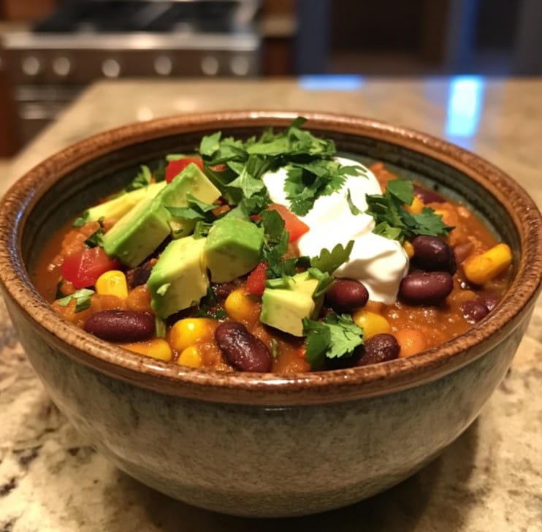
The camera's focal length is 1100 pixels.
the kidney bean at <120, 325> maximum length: 1.8 cm
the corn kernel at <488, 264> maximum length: 1.4 cm
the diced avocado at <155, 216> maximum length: 3.4 cm
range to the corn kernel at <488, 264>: 30.1 cm
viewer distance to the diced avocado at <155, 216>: 29.5 cm
